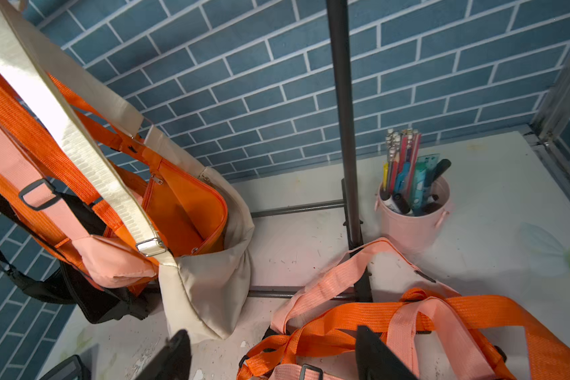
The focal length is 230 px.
From the camera's view, which side of the long cream strap at (21,73) faces away from the orange strap at (320,339), left or right, so a sideways reach there won't hit the orange strap at (320,339)? Format: JSON
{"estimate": "left"}
If a tool sweeps the long cream strap at (21,73) leftward in the camera image, does the long cream strap at (21,73) get closer to the orange strap at (320,339)? Format: JSON
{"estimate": "no"}
